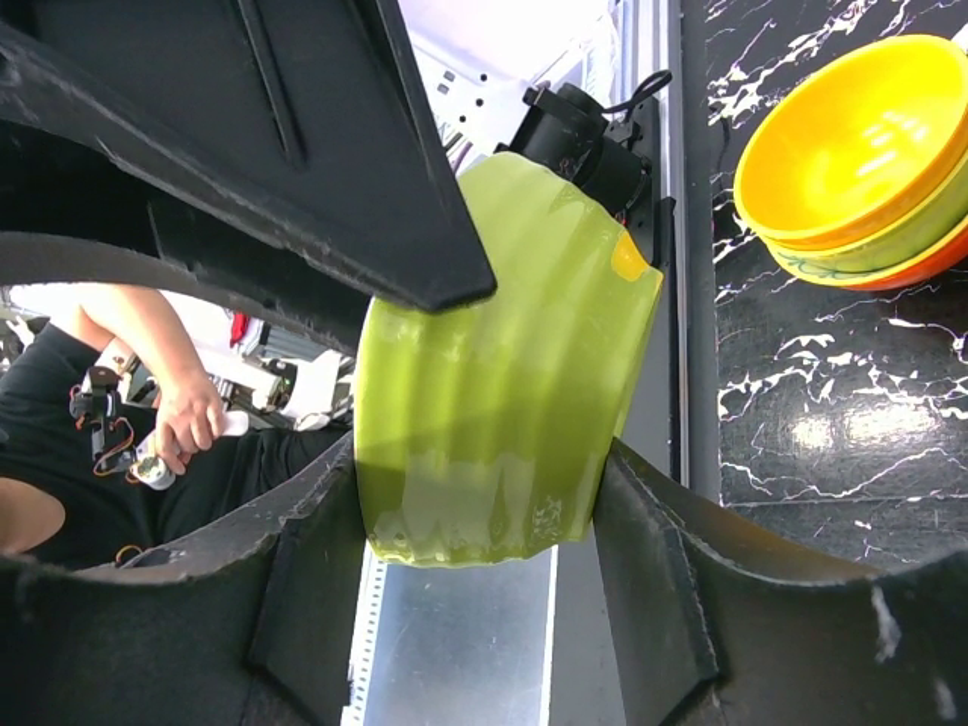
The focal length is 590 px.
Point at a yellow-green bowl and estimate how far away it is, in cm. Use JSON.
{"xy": [492, 404], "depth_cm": 11.1}
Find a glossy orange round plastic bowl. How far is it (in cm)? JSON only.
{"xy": [865, 139], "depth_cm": 31.0}
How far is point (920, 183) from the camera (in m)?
0.252
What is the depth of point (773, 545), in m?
0.080
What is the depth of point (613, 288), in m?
0.120
